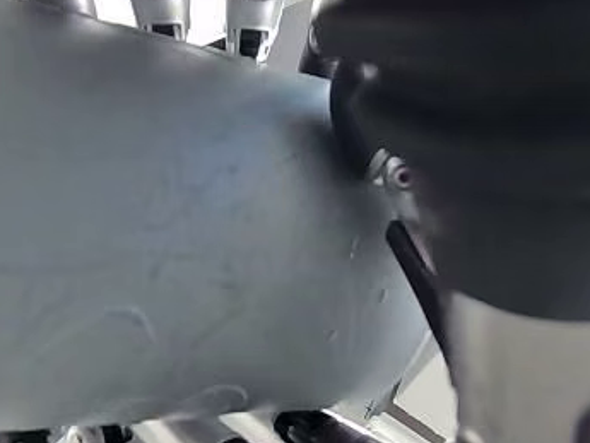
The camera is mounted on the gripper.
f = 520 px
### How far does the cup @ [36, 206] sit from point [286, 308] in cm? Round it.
6 centimeters

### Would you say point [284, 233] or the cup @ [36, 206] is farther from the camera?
point [284, 233]

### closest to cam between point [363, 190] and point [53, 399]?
point [53, 399]

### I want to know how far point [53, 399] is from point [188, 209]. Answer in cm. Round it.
5 centimeters

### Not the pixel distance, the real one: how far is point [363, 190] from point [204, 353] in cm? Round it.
6 centimeters

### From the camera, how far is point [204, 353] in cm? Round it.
12 centimeters

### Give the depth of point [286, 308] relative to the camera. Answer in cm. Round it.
13 centimeters

